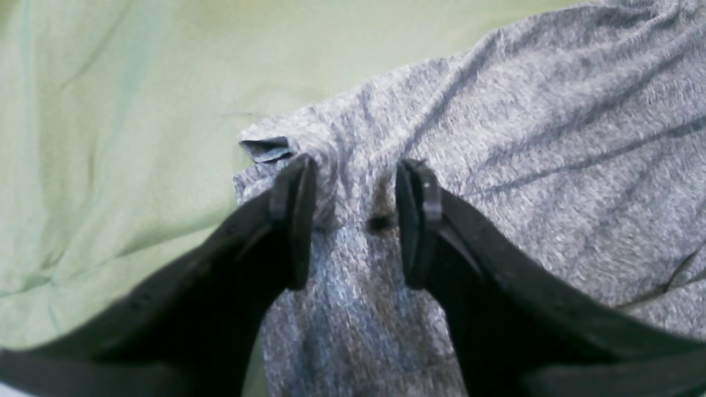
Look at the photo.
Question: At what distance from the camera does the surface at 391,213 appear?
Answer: Looks like 13.3 cm.

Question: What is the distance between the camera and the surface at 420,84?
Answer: It's about 14.8 cm away.

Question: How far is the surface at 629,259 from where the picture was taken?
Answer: Close to 13.1 cm.

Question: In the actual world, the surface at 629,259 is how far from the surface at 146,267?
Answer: Somewhere around 22.1 cm.

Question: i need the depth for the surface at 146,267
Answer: 14.1 cm or so.

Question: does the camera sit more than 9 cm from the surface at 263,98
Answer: yes

